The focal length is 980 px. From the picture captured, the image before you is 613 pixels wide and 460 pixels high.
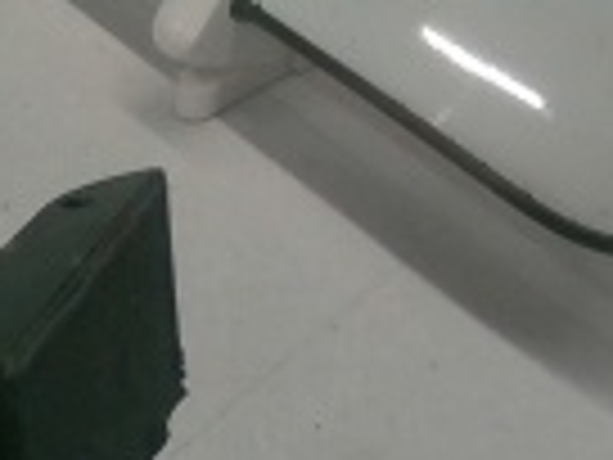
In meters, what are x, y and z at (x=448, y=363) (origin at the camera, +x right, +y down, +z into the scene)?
(0.026, 0.024, 0.174)

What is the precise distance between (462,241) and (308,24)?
0.051 meters

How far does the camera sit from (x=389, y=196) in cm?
19.9

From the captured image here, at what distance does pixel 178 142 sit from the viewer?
209 millimetres

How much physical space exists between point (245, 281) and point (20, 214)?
0.046 m

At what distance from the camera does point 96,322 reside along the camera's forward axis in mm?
83

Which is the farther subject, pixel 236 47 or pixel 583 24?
pixel 236 47

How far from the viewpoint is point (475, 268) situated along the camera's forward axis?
0.187 metres

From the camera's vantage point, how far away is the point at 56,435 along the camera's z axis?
76mm

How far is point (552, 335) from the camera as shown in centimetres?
17.7

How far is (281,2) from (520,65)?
51 mm

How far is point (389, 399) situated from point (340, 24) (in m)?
0.069

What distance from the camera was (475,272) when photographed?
7.33 inches

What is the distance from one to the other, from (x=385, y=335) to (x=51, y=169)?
0.077 metres

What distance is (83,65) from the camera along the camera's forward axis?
224mm

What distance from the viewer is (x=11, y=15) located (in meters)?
0.235

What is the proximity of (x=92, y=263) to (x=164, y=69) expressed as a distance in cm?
14.5

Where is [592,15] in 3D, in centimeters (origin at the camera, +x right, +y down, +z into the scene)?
(4.7, -3.5, 15.6)

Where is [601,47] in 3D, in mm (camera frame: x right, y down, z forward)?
(49, -30, 155)
